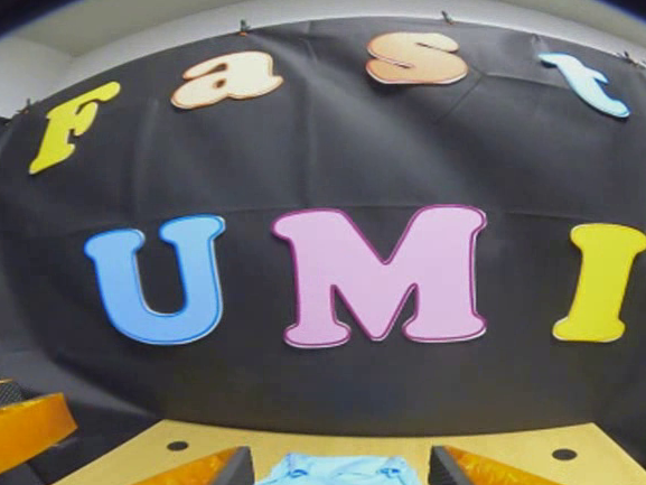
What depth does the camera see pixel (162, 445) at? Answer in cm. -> About 62.7 cm from the camera.
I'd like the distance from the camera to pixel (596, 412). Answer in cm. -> The depth is 53.0 cm.
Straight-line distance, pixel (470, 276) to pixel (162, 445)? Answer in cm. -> Roughly 83.8 cm in a straight line.
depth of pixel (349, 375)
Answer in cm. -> Pixel (349, 375) sits about 62.3 cm away.
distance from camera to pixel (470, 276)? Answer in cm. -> Pixel (470, 276) sits about 56.5 cm away.
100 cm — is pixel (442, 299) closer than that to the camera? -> yes
